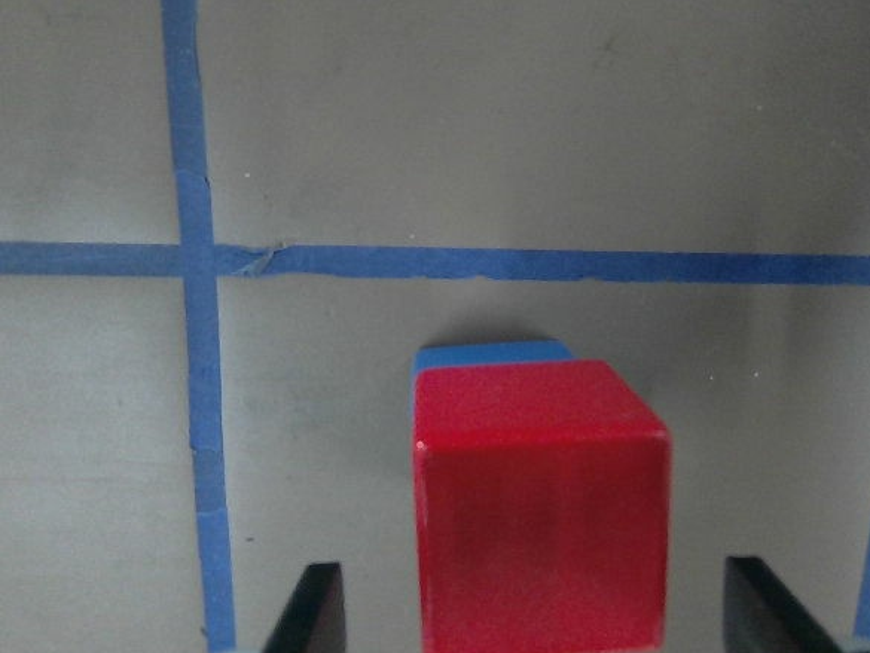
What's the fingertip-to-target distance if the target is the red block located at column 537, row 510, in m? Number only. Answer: 0.033
